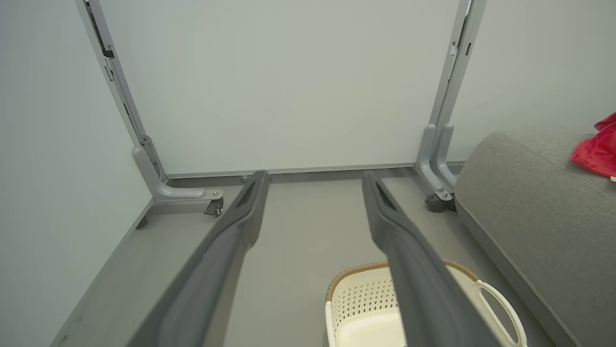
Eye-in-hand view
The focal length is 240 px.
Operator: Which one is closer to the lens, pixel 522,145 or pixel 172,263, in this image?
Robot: Pixel 522,145.
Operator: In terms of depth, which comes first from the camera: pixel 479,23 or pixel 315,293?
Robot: Pixel 315,293.
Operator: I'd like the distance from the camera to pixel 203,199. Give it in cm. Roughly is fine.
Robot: Around 75 cm.
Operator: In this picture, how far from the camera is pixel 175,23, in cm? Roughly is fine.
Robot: Around 60 cm.
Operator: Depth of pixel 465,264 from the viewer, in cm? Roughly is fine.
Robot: Around 62 cm.
